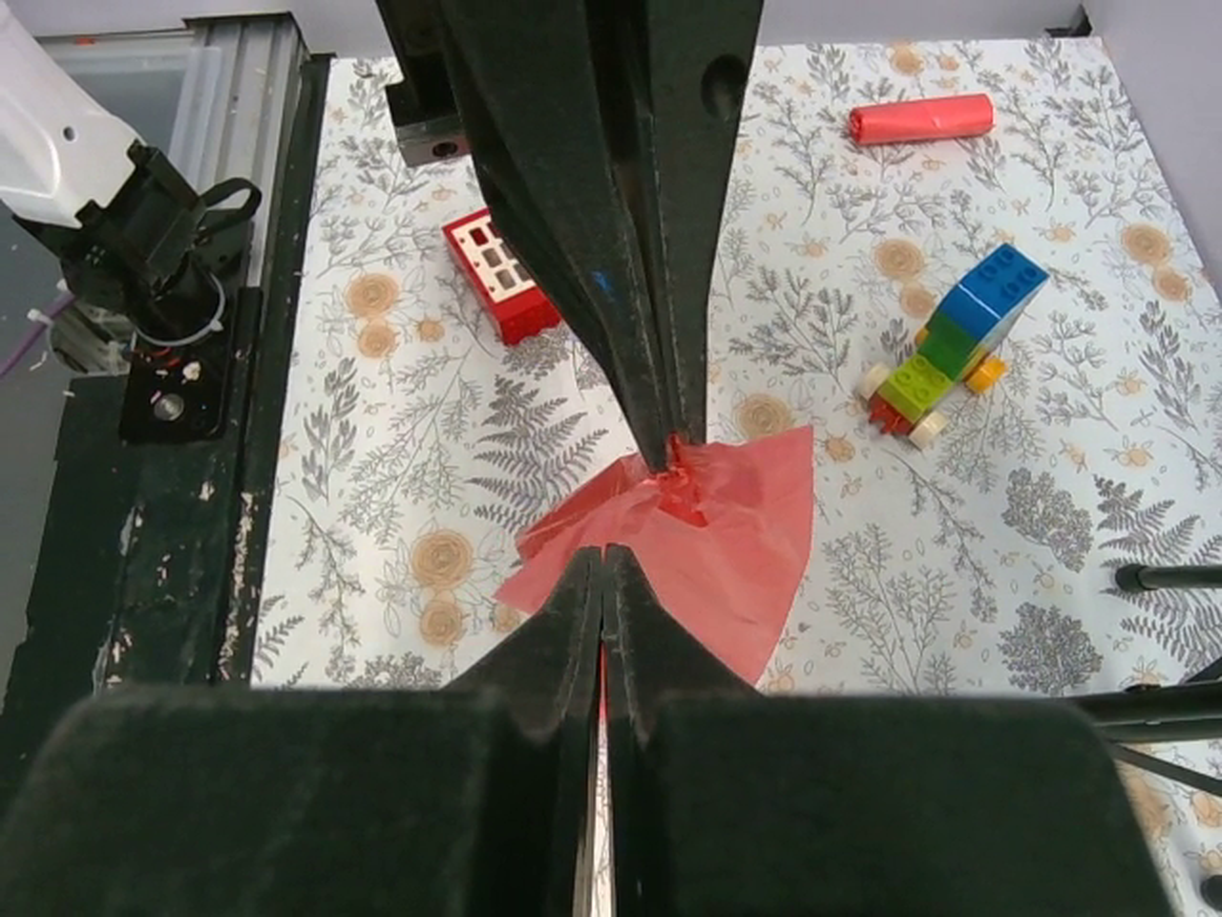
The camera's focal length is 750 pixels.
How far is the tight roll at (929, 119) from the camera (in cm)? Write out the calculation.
Physical size: about 12.4 cm
Opposite edges: (849, 127), (994, 113)
Size in pixels = sqrt((994 - 849)^2 + (127 - 113)^2) = 146 px
Depth = focal length * physical size / size in pixels = 750 * 12.4 / 146 = 63.7 cm
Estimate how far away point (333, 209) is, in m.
0.593
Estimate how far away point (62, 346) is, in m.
0.540
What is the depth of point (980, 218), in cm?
59.8
